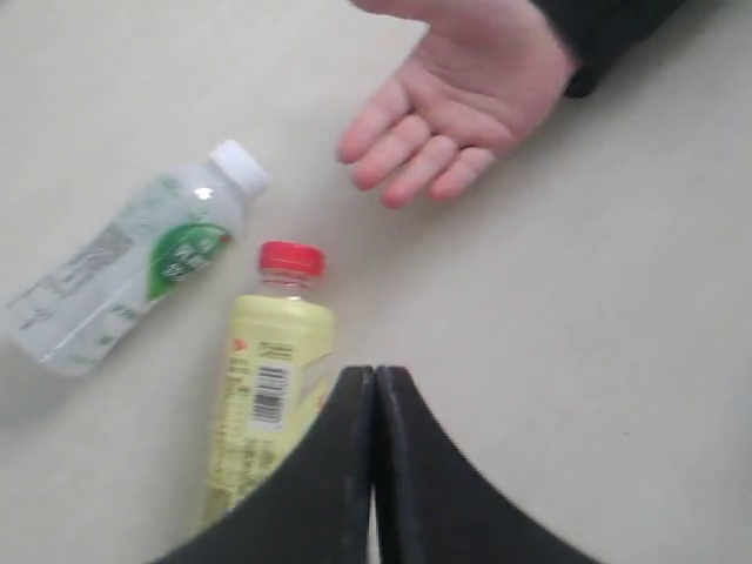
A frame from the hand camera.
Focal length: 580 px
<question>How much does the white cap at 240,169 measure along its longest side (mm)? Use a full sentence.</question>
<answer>The length of the white cap at 240,169 is about 38 millimeters.</answer>
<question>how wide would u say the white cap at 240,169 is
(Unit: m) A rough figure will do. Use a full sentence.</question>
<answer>In reality, the white cap at 240,169 is 0.02 meters wide.</answer>
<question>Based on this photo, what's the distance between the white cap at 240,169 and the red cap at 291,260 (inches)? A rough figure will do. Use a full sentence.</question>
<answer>The direct distance between the white cap at 240,169 and the red cap at 291,260 works out to 3 inches.</answer>
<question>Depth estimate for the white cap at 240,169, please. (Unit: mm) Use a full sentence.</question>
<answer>In this image, the depth of the white cap at 240,169 is roughly 362 millimeters.</answer>
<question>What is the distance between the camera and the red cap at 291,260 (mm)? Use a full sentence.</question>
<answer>The red cap at 291,260 sits 350 millimeters from the camera.</answer>
